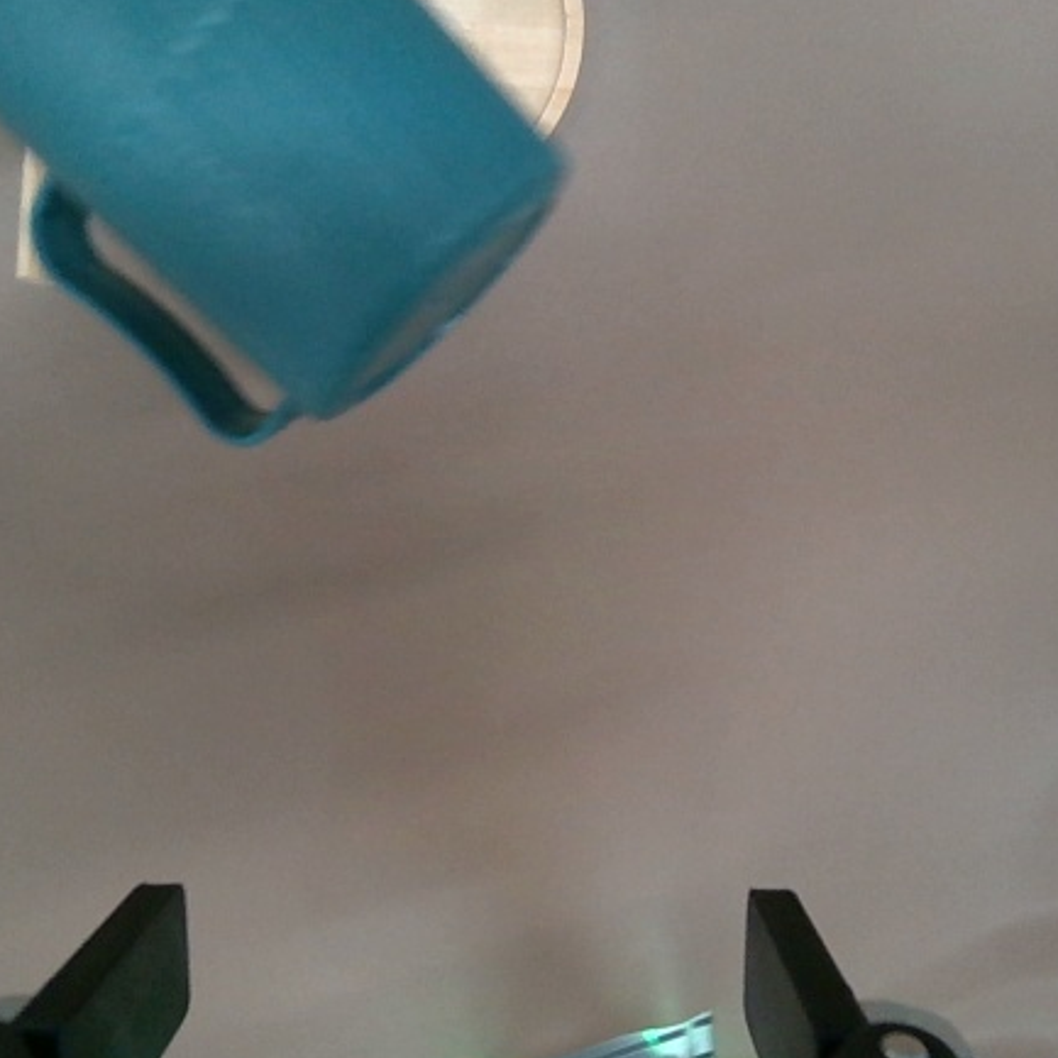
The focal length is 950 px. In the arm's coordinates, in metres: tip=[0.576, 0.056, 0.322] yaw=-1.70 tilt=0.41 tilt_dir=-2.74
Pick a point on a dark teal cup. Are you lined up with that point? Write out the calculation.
Dark teal cup: pixel (265, 116)
Spot straight below the gripper: (358, 397)
Gap right in the picture ≈ -0.020 m
Gap up in the picture ≈ 0.125 m
Picture right, in the arm's axes = (cos(yaw), sin(yaw)) = (cos(-1.70), sin(-1.70)) = (-0.129, -0.992)
Picture up, in the arm's axes = (-sin(yaw), cos(yaw)) = (0.992, -0.129)
Move = gap right · picture right + gap up · picture up = -0.020 · (-0.129, -0.992) + 0.125 · (0.992, -0.129) = (0.127, 0.004) m
Goal = tip + move = (0.576, 0.056) + (0.127, 0.004) = (0.703, 0.060) m
Length of the move = √(0.127² + 0.004²) = 0.127 m
Lined up (within 0.02 m)? 0.127 ≥ 0.02, so no
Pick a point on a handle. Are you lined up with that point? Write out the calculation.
Handle: pixel (59, 221)
Spot straight below the gripper: (358, 397)
Gap right in the picture ≈ -0.081 m
Gap up in the picture ≈ 0.099 m
Picture right, in the arm's axes = (cos(yaw), sin(yaw)) = (cos(-1.70), sin(-1.70)) = (-0.129, -0.992)
Picture up, in the arm's axes = (-sin(yaw), cos(yaw)) = (0.992, -0.129)
Move = gap right · picture right + gap up · picture up = -0.081 · (-0.129, -0.992) + 0.099 · (0.992, -0.129) = (0.109, 0.068) m
Goal = tip + move = (0.576, 0.056) + (0.109, 0.068) = (0.685, 0.124) m
Length of the move = √(0.109² + 0.068²) = 0.128 m
Lined up (within 0.02 m)? 0.128 ≥ 0.02, so no
